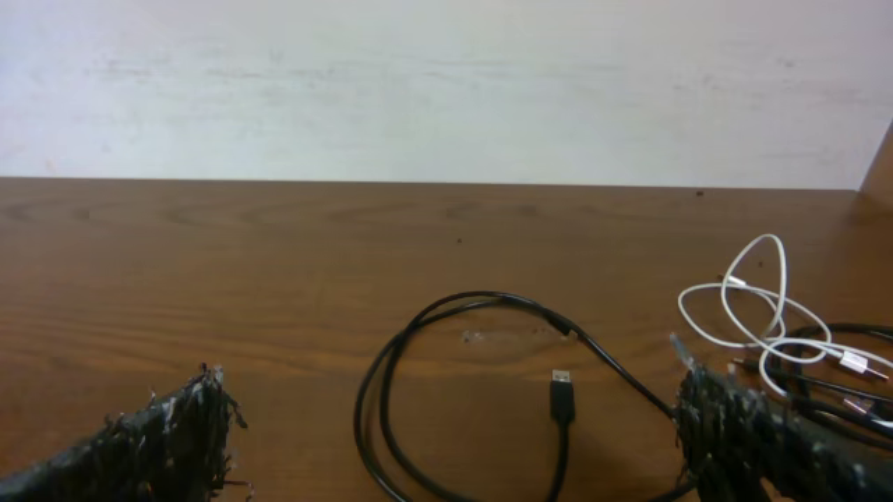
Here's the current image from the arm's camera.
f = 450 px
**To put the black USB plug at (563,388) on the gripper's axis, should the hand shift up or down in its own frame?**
Down.

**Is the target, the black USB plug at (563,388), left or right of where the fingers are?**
Right.

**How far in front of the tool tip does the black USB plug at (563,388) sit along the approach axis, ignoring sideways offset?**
17 centimeters.

